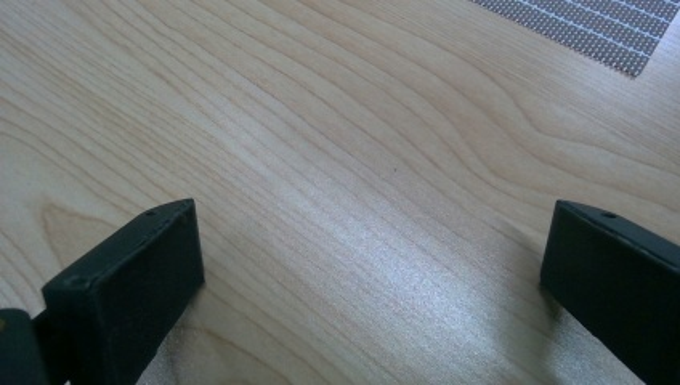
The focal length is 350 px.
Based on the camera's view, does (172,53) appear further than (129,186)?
Yes

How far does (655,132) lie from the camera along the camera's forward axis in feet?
0.383

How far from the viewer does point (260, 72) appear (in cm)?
13.0

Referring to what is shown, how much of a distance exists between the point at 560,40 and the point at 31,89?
7.93 inches

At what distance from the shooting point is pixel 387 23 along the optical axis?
0.142 meters

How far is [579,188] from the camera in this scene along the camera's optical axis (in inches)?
4.24

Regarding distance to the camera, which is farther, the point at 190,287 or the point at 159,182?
the point at 159,182

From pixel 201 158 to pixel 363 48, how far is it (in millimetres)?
74

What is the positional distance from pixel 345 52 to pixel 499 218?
0.272ft

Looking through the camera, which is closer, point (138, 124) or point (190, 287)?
point (190, 287)

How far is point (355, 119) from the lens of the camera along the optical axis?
4.72 inches

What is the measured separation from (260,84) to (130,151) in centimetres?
4.9

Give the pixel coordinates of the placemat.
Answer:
(618, 28)

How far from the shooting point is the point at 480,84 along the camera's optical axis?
0.127m

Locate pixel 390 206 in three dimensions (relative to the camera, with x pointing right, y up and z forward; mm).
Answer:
(15, -4, 105)

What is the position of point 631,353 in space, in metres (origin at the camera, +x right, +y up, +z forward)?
(0.053, -0.030, 0.063)

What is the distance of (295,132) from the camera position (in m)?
0.117

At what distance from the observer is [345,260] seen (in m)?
0.098
